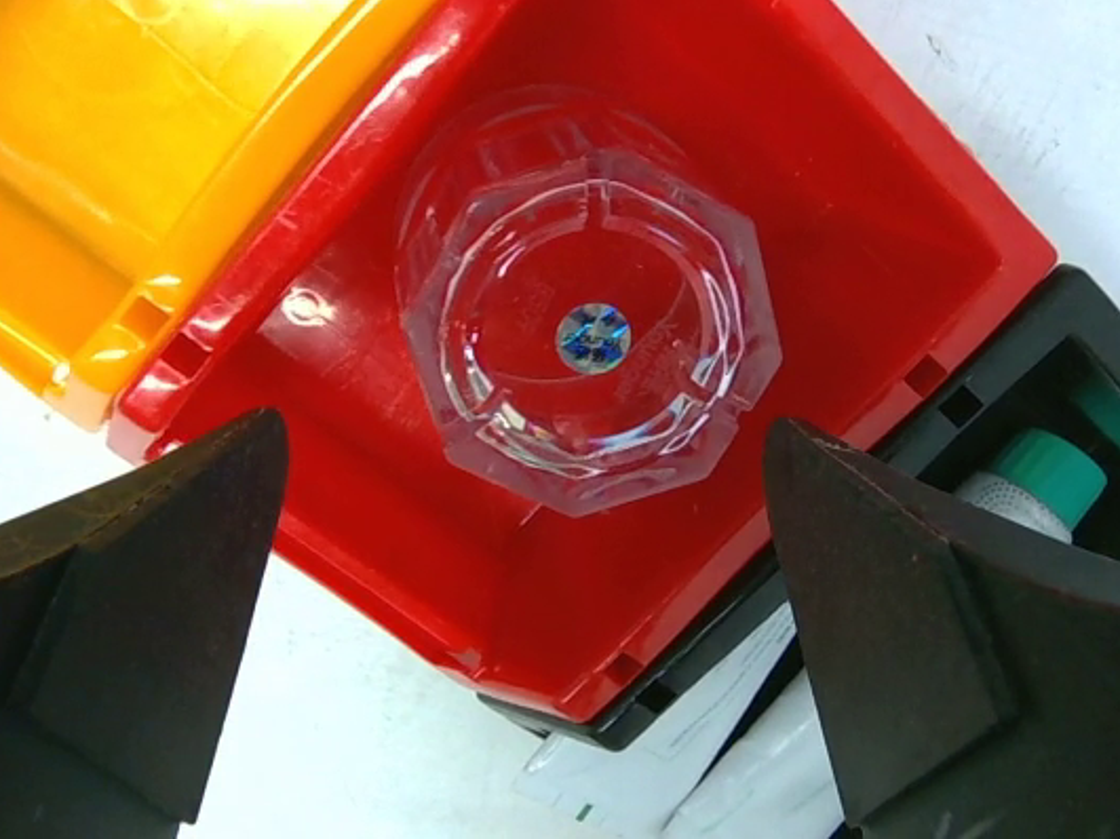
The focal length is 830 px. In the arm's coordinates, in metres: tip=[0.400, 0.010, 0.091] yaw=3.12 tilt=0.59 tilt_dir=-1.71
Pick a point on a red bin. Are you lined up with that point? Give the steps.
Red bin: pixel (817, 144)
Spot straight below the gripper: (520, 429)
Gap right in the picture ≈ 0.070 m
Gap up in the picture ≈ 0.049 m
Picture right, in the arm's axes = (cos(yaw), sin(yaw)) = (cos(3.12), sin(3.12)) = (-1.000, 0.022)
Picture up, in the arm's axes = (-sin(yaw), cos(yaw)) = (-0.022, -1.000)
Move = gap right × picture right + gap up × picture up = 0.070 × (-1.000, 0.022) + 0.049 × (-0.022, -1.000) = (-0.071, -0.047) m
Target = tip + move = (0.400, 0.010) + (-0.071, -0.047) = (0.329, -0.037) m
Distance to move = √((-0.071)² + (-0.047)²) = 0.085 m
Lined up (within 0.02 m)? 0.085 ≥ 0.02, so no
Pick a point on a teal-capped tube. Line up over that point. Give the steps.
Teal-capped tube: pixel (1034, 464)
Spot straight below the gripper: (520, 429)
Gap right in the picture ≈ 0.150 m
Gap up in the picture ≈ -0.041 m
Picture right, in the arm's axes = (cos(yaw), sin(yaw)) = (cos(3.12), sin(3.12)) = (-1.000, 0.022)
Picture up, in the arm's axes = (-sin(yaw), cos(yaw)) = (-0.022, -1.000)
Move = gap right × picture right + gap up × picture up = 0.150 × (-1.000, 0.022) + (-0.041) × (-0.022, -1.000) = (-0.149, 0.044) m
Target = tip + move = (0.400, 0.010) + (-0.149, 0.044) = (0.251, 0.054) m
Distance to move = √((-0.149)² + 0.044²) = 0.155 m
Lined up already (within 0.02 m)? 0.155 ≥ 0.02, so no
